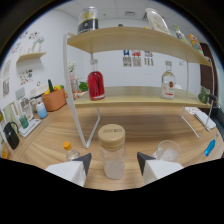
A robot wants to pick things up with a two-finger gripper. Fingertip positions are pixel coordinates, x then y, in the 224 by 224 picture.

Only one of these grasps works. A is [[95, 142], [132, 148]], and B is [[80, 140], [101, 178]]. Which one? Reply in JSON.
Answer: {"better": "A", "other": "misses"}

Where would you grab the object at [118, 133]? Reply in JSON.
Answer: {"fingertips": [[93, 148], [131, 144]]}

